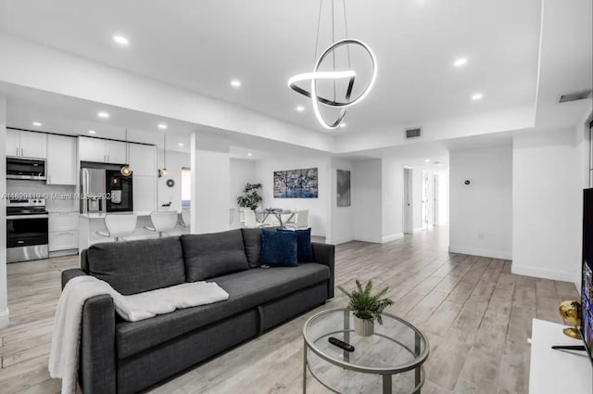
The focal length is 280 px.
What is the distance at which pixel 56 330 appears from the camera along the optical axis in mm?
1784

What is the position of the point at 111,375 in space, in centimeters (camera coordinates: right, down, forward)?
(-109, 105, 167)

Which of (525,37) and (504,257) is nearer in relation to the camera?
(525,37)

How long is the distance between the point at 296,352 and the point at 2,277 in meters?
3.00

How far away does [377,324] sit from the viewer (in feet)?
6.53

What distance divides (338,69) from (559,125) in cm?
351

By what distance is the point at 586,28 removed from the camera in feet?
5.77

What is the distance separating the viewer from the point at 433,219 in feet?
36.6

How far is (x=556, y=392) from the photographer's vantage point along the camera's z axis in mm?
1225

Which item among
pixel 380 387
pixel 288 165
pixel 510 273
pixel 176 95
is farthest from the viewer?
pixel 288 165

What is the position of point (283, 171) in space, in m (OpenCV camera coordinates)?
(-0.41, -0.82, 9.35)

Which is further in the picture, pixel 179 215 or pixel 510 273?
pixel 179 215

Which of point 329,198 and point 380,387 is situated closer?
point 380,387

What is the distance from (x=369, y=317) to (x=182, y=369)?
4.46 ft

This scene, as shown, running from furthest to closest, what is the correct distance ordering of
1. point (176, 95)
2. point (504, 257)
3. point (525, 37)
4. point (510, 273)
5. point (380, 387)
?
point (504, 257) → point (510, 273) → point (176, 95) → point (525, 37) → point (380, 387)

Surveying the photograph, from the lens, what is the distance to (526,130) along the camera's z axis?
4.36 metres

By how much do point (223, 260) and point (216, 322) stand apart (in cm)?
77

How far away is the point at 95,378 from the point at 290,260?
1.94 meters

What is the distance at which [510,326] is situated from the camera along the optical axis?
278 centimetres

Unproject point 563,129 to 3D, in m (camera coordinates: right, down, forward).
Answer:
(4.07, -1.03, 4.33)

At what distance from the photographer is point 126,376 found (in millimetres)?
1734

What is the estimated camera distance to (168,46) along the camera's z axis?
278 cm

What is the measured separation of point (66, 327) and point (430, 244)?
7315 mm
